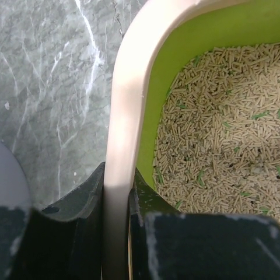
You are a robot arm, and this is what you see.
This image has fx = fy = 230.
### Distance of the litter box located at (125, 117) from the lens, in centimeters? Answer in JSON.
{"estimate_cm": 10.6}

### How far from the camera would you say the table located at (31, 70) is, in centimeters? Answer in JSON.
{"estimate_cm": 28.2}

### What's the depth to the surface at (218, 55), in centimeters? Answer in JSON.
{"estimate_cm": 19.6}

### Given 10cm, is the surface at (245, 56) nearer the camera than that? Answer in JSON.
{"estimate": false}

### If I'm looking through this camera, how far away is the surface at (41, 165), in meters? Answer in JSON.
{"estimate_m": 0.286}

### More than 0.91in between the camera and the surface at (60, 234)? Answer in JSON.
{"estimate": true}

